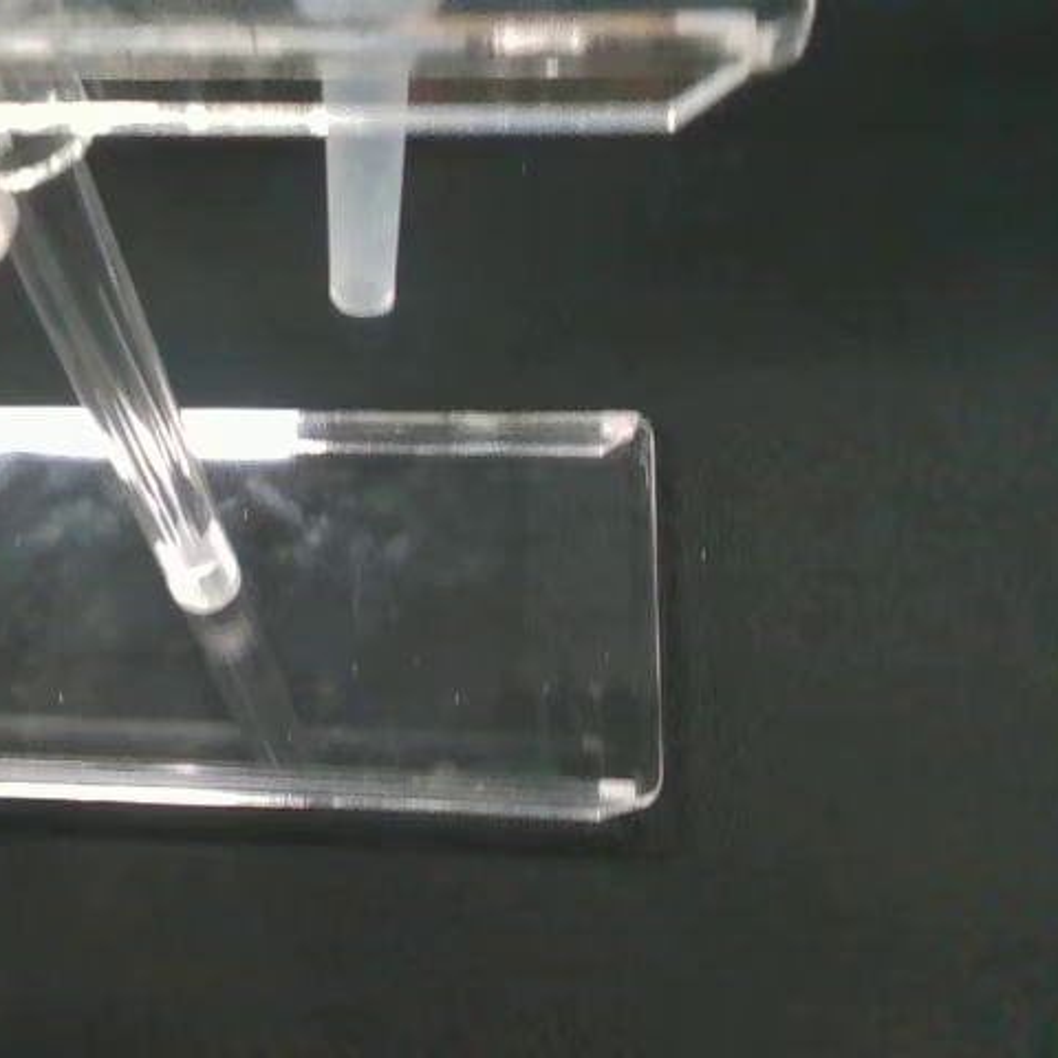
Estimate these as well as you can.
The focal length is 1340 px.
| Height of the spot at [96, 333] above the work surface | 0.098 meters |
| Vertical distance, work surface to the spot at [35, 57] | 0.176 meters |
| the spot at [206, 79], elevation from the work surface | 0.175 meters |
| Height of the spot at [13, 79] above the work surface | 0.174 meters |
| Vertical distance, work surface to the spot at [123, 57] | 0.177 meters |
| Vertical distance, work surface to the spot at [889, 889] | 0.000 meters |
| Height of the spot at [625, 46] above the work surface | 0.177 meters |
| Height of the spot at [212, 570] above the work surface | 0.017 meters |
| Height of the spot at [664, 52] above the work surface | 0.177 meters |
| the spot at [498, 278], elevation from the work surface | 0.000 meters |
